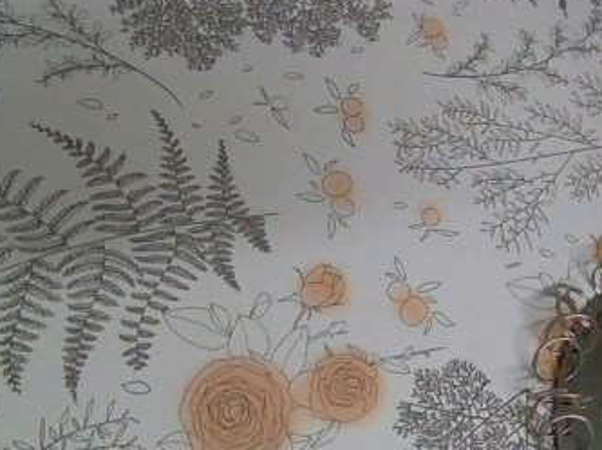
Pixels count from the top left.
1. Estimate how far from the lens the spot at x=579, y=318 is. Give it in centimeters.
About 30.0 cm.
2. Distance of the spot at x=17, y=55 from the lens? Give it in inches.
About 11.2 in.
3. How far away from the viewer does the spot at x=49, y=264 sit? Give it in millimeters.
About 264 mm.
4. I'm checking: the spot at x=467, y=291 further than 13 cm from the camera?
Yes.
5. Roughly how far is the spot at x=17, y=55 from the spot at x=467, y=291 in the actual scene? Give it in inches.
About 7.9 in.
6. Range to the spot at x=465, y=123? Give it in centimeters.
About 31.9 cm.
